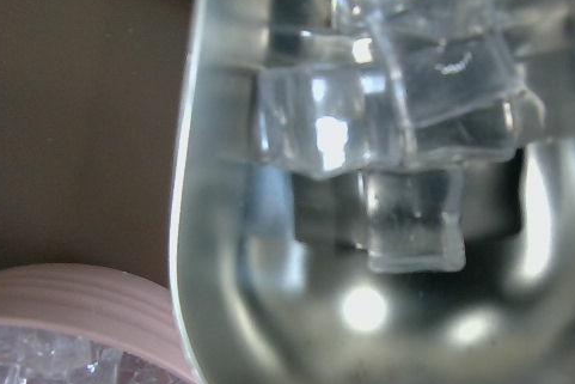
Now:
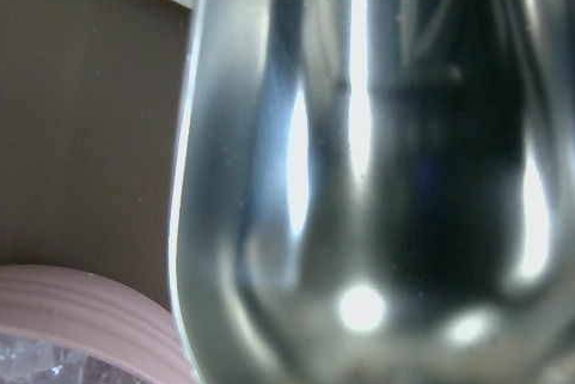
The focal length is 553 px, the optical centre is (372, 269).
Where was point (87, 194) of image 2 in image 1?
[121, 194]
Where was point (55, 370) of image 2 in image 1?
[91, 367]
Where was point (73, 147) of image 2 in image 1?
[108, 148]
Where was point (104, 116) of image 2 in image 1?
[139, 117]
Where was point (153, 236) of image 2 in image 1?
hidden
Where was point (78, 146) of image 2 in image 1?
[113, 147]
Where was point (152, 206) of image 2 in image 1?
hidden
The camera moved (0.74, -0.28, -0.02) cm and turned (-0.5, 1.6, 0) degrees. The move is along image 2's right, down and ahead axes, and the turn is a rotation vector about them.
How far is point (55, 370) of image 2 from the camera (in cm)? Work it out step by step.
Match in image 1: (91, 367)
Lens distortion: small
Corrected for the turn = (91, 367) rotated by (0.5, -1.6, 0) degrees = (72, 363)
Parallax in x = 72 - 55 = 17 px
Pixels from centre = 72 - 372 = -300 px
Depth = (focal length × move right - pixels from centre × move ahead) / parallax = (553 × 0.74 - (-300) × (-0.02)) / 17 = (409.22 - 6) / 17 = 403.22 / 17 = 23.7 cm
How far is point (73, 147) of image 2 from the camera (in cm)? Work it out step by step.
Match in image 1: (108, 148)
Lens distortion: small
Corrected for the turn = (108, 148) rotated by (0.5, -1.6, 0) degrees = (88, 141)
Parallax in x = 88 - 73 = 15 px
Pixels from centre = 88 - 372 = -284 px
Depth = (focal length × move right - pixels from centre × move ahead) / parallax = (553 × 0.74 - (-284) × (-0.02)) / 15 = (409.22 - 5.68) / 15 = 403.54 / 15 = 26.9 cm
